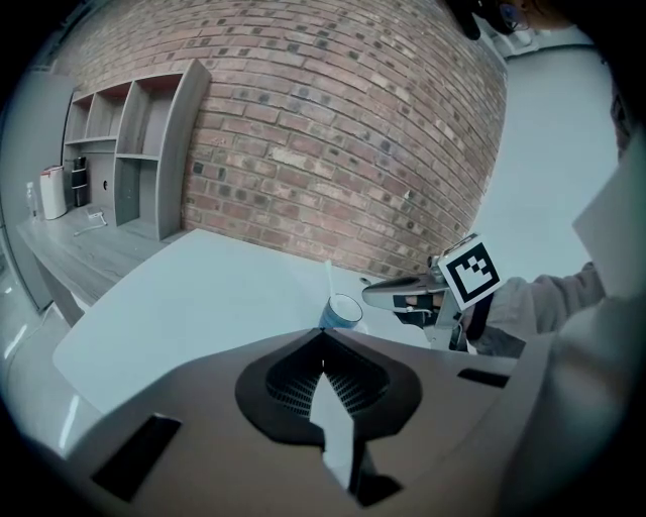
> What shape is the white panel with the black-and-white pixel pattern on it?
The panel is square.
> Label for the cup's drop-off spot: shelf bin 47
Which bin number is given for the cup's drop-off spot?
Bin 47
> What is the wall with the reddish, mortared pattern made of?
Brick
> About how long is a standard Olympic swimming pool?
50 metres
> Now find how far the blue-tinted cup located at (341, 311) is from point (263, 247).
~16.4 inches
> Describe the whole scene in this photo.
A fisheye view from a gripper shows a white table with a cup on it, in front of a brick wall. On the left is a grey wooden desk with open shelves and a few items on it. On the right, a person's sleeved arm is next to a handheld device bearing a black-and-white marker.
